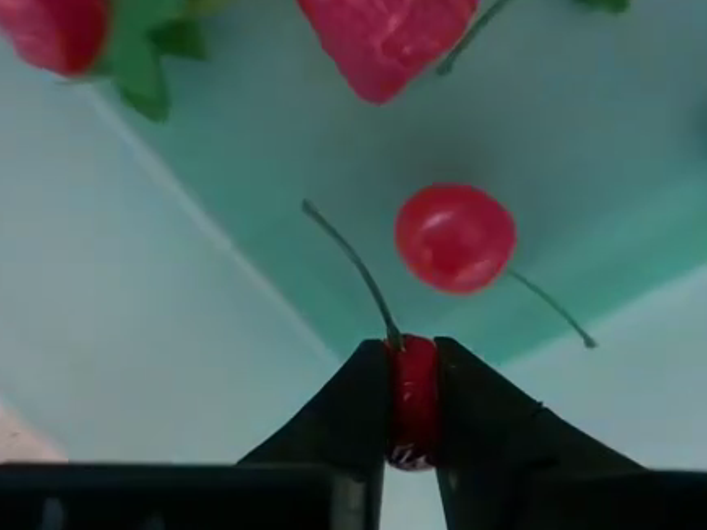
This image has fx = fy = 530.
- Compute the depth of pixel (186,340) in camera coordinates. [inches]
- 6.2 in
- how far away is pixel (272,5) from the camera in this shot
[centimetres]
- 11.6 cm
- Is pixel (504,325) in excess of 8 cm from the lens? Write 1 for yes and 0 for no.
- 1
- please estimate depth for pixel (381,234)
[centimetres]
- 13.8 cm
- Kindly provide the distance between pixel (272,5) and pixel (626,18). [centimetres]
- 7.6 cm
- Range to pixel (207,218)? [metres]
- 0.140 m
